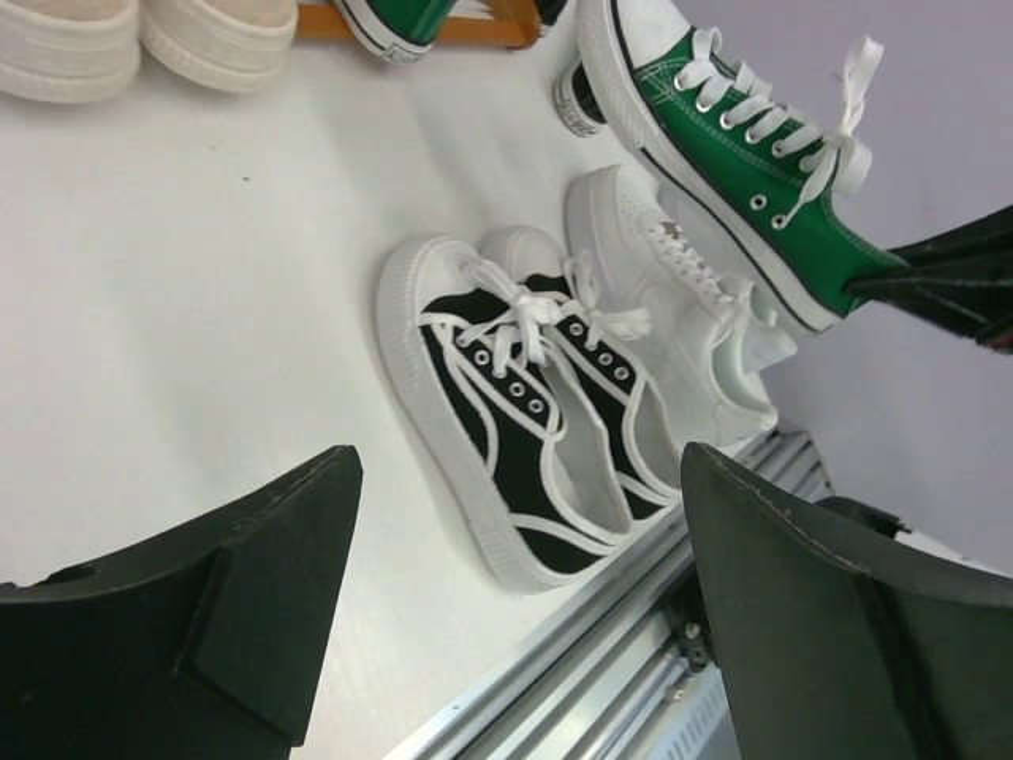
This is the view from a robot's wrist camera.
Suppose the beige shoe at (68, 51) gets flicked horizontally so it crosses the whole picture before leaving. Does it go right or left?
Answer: right
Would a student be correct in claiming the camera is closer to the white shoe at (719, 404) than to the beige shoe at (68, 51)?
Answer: no
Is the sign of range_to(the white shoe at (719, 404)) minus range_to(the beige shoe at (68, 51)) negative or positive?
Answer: positive
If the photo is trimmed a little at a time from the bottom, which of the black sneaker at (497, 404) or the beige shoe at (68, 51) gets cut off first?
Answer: the black sneaker
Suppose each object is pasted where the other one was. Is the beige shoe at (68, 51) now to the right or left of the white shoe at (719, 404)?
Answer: right
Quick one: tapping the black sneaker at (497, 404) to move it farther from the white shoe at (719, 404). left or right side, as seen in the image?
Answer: right
